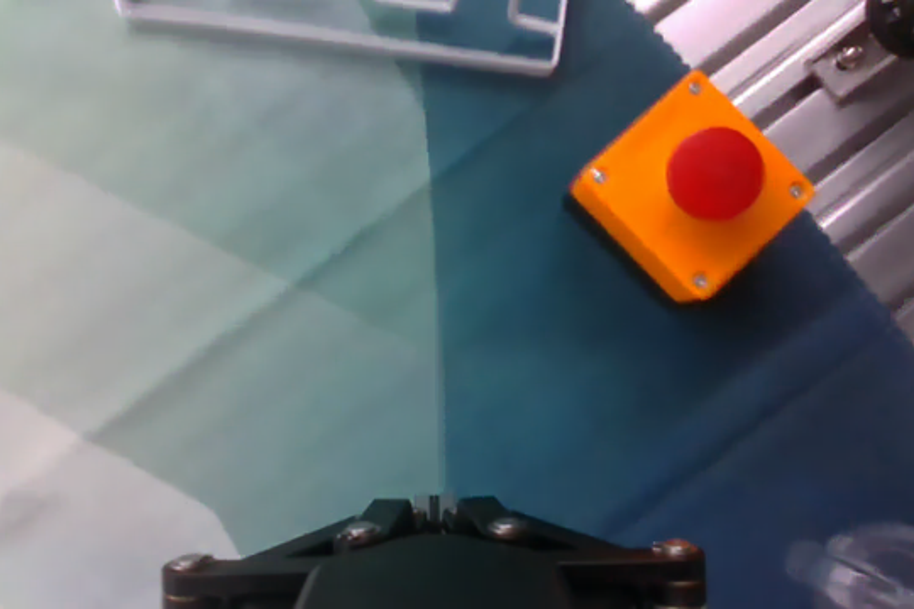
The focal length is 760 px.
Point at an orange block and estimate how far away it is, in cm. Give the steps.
Pixel: (693, 192)
Edge pixels: (628, 253), (756, 128)
Size in the image = sqrt((756 - 628)**2 + (253 - 128)**2) = 179 px
Actual size ~ 7.8 cm
Depth = focal length * actual size / size in the image = 760 * 7.8 / 179 = 33.1 cm
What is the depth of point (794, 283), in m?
0.398
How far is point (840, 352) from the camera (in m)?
0.397
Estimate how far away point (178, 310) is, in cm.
40.2
